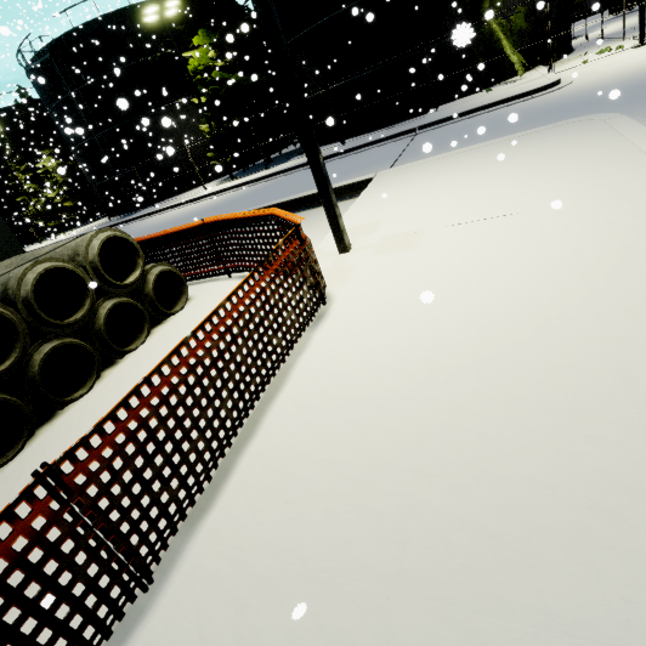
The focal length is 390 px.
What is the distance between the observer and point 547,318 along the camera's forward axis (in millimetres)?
3404

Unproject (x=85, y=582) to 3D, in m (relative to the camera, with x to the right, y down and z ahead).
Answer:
(-1.29, 1.40, 2.13)

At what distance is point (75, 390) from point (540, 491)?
19.1 ft

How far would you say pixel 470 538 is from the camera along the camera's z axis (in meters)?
2.16

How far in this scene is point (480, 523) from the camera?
220cm

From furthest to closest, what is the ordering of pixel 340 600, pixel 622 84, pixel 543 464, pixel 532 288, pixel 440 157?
pixel 622 84, pixel 440 157, pixel 532 288, pixel 543 464, pixel 340 600

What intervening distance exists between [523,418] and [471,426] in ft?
1.09

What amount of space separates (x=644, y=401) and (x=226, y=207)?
54.8ft

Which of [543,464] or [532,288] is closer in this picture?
[543,464]

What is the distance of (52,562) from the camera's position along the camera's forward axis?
10.1 feet

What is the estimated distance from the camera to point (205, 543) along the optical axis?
2629 mm

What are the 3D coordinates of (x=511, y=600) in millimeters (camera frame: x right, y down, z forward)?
(857, 1259, 1886)

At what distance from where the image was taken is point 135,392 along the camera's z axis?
2.52m

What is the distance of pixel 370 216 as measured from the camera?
762 centimetres

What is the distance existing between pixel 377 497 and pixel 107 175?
35.3 meters

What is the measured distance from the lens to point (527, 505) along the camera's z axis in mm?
2198

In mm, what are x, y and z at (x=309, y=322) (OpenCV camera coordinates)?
(-172, -17, 4656)

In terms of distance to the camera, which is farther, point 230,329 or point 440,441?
point 230,329

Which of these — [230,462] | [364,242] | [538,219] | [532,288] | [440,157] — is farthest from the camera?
[440,157]

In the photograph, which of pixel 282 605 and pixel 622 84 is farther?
pixel 622 84

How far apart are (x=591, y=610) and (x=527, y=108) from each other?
15270mm

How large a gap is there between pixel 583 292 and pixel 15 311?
6347 mm

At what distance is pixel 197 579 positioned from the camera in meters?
2.43
